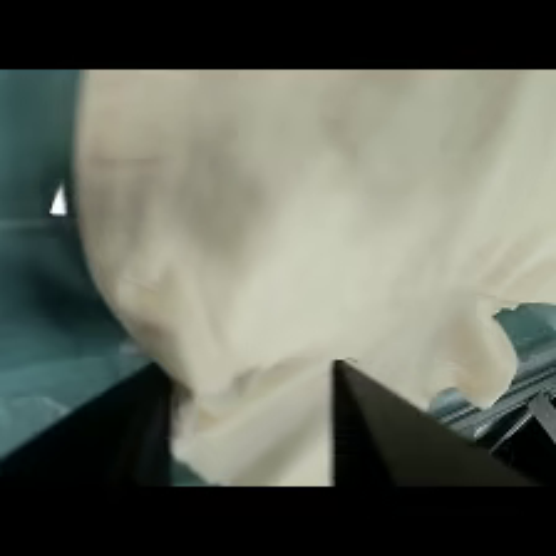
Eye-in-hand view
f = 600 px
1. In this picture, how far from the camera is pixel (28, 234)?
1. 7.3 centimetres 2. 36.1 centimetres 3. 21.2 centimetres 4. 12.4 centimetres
4. 12.4 centimetres
